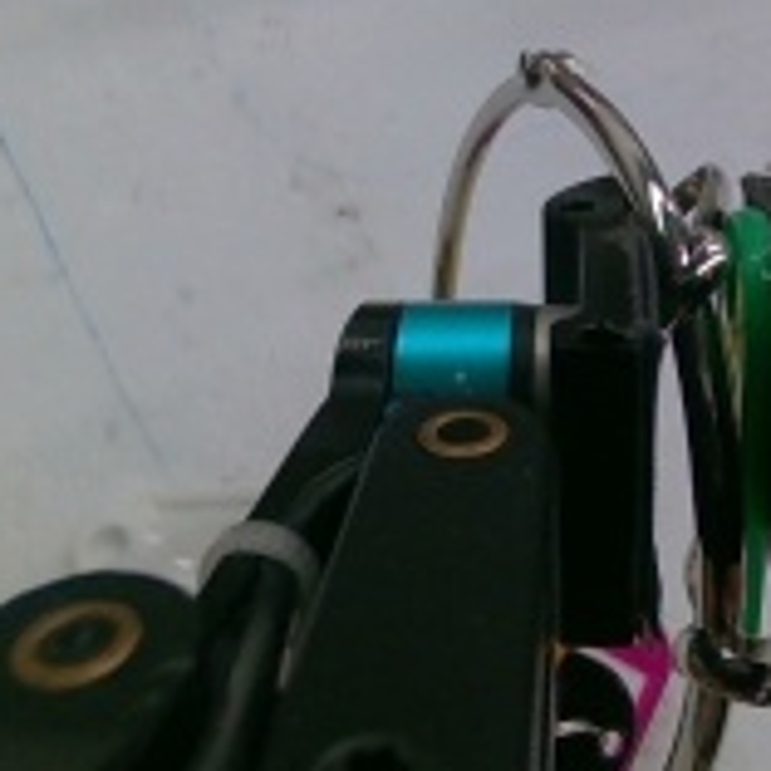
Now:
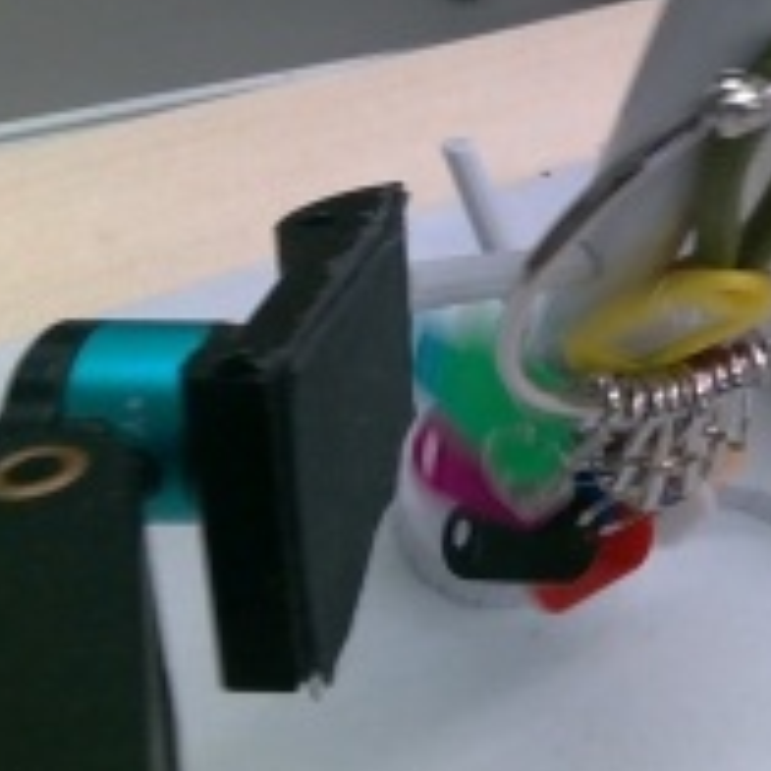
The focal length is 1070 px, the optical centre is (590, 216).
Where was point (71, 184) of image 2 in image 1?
out of view
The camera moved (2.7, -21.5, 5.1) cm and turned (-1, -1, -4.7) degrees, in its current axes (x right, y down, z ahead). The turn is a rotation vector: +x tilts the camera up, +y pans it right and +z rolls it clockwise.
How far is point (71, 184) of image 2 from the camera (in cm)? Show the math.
In image 1: out of view, so can't triangulate
Depth by eye ≈ 34.9 cm
